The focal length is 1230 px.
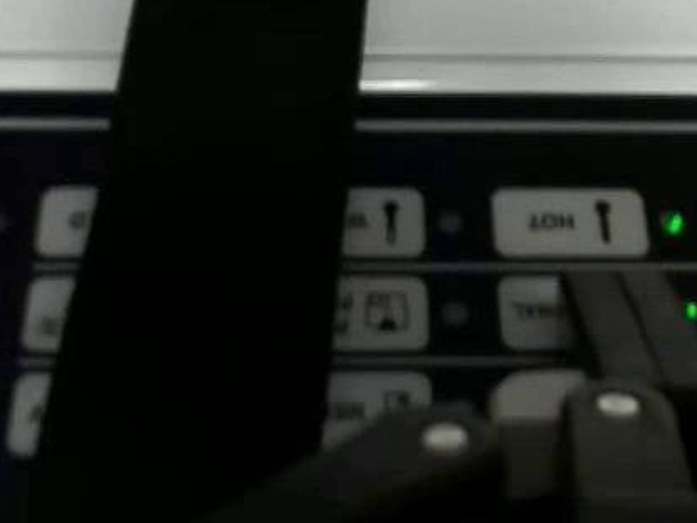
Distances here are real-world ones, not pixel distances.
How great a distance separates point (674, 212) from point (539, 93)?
1.16 inches

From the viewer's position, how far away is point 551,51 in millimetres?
202

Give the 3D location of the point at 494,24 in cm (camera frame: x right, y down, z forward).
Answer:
(2.5, -4.0, 20.5)

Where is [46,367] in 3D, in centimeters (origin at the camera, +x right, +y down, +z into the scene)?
(-4.2, 1.5, 17.2)

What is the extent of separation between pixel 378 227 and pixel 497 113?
0.095ft

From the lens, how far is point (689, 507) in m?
0.10

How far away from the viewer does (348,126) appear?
0.19 metres

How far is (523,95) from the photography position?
19.7 centimetres

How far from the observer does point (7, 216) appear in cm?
18.4

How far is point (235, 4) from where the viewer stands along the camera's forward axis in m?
0.20

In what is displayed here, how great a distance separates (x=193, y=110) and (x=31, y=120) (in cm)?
2.6

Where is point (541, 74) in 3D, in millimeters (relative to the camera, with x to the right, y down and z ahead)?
(32, -31, 199)

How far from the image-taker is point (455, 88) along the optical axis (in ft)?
0.65

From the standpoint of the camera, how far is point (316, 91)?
19.1 cm

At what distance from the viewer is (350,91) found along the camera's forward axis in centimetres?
19.1
